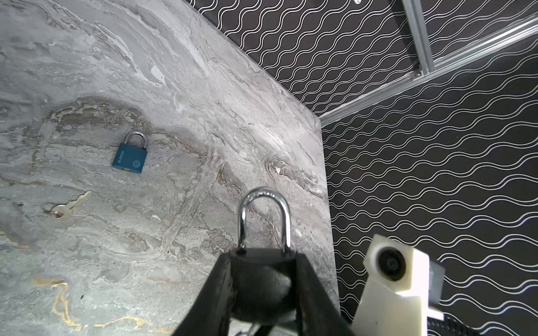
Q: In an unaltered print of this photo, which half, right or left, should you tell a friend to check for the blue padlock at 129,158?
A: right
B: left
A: B
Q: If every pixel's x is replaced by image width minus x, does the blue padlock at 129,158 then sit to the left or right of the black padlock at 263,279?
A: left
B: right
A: B
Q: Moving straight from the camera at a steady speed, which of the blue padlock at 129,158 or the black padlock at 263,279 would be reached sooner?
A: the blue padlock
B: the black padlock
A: B
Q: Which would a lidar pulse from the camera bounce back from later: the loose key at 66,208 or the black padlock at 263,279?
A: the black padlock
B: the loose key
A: B
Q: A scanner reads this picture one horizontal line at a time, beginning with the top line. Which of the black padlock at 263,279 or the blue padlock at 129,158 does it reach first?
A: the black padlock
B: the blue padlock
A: B
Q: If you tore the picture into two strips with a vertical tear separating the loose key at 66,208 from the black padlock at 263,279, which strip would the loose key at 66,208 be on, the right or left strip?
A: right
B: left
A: B
